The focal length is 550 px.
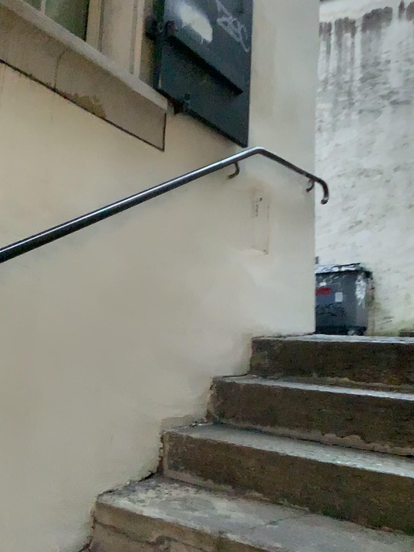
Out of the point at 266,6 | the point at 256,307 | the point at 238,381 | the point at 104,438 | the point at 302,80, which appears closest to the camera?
the point at 104,438

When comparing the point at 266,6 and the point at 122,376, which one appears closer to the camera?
the point at 122,376

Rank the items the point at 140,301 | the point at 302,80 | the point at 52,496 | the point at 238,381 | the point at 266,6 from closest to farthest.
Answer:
the point at 52,496 < the point at 140,301 < the point at 238,381 < the point at 266,6 < the point at 302,80

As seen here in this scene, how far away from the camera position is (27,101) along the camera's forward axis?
1562 mm

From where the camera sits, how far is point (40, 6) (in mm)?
1826

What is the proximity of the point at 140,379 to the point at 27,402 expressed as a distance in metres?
0.49

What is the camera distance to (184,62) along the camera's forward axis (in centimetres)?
215

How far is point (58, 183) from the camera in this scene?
1.65 m

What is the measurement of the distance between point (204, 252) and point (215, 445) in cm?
81

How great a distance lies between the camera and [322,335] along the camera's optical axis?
2415 millimetres

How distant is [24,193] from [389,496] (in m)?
1.28

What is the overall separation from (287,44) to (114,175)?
5.24ft

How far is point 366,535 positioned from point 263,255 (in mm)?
1517

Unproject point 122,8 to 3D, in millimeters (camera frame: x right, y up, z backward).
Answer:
(-306, 966, -2009)

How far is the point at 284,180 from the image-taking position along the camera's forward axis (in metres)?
2.83

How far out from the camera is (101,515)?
162cm

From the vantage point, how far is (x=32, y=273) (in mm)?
1543

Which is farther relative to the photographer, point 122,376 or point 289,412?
point 289,412

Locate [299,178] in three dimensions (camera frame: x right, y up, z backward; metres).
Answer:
(0.49, 0.52, -2.94)

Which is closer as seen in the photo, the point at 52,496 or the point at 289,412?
the point at 52,496

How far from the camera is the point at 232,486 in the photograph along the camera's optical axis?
172 centimetres

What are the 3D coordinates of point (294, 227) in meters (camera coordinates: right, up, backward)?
(0.47, 0.26, -2.98)

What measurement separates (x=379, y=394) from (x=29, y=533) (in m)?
1.13
